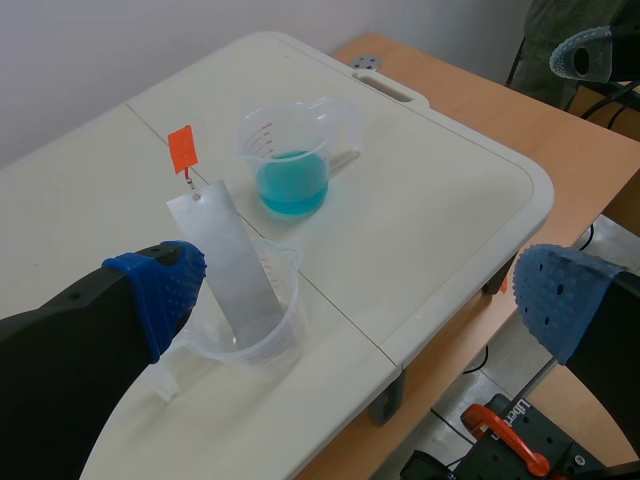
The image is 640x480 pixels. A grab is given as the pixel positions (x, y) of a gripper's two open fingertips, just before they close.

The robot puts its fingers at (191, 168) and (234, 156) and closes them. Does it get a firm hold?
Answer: No

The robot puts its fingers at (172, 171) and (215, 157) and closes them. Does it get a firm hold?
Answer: Yes

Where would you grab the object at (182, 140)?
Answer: [[169, 179], [220, 165]]

